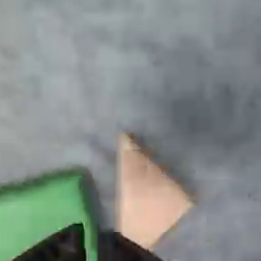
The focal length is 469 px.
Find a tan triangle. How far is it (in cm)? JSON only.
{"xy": [144, 191], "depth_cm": 15.4}
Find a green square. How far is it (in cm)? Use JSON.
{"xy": [30, 217], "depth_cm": 15.2}
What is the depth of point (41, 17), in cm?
14.0
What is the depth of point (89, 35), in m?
0.142
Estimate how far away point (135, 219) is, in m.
0.157
